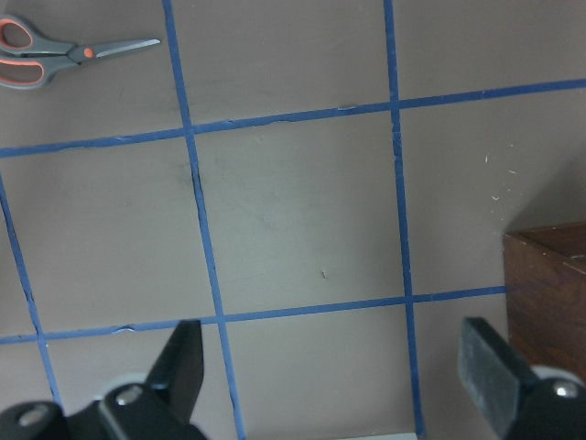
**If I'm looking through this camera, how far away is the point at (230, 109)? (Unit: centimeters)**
48.8 cm

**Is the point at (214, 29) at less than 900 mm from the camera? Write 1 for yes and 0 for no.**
1

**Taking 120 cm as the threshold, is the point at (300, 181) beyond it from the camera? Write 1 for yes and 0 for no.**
0

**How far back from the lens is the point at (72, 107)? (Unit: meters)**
0.492 m

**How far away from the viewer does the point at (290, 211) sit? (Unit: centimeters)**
51.2 cm

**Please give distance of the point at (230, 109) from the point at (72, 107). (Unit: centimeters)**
18.2 cm

